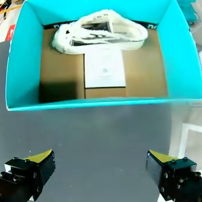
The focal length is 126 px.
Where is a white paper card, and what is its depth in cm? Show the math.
Pixel: (104, 69)
Opposite edges: (85, 69), (124, 68)
Size in pixels = √((124 − 85)² + (69 − 68)²) = 39 px
Physical size ≈ 11.1 cm
Distance from the camera = focal length × physical size ÷ size in pixels = 126 × 11.1 ÷ 39 = 35.9 cm
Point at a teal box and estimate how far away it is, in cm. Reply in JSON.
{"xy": [24, 56], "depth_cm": 24.3}
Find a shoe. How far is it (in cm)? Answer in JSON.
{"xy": [99, 31], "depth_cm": 24.1}
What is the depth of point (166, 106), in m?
0.35
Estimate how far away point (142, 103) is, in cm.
19.6
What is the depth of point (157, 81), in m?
0.34
